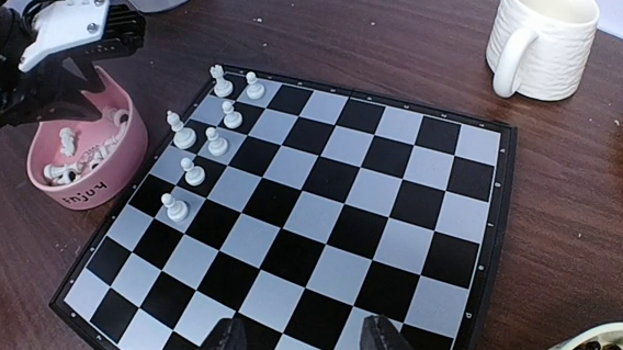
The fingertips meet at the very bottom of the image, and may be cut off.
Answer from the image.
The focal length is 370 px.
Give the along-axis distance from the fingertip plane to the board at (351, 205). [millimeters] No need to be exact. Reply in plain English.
Close to 146mm.

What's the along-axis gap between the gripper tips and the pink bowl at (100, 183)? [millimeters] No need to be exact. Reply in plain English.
Still 180mm.

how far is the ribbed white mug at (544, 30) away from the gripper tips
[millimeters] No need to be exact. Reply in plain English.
The ribbed white mug at (544, 30) is 287mm away.

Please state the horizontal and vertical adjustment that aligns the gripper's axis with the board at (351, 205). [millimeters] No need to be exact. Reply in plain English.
Go 34mm right and 55mm down.

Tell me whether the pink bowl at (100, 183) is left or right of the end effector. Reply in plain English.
From what I can see, left.

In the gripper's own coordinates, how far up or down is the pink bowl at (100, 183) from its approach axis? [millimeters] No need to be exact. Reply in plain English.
You'd move 63mm down.

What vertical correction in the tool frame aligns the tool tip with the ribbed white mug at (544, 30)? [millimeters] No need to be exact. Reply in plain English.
You'd move 67mm up.

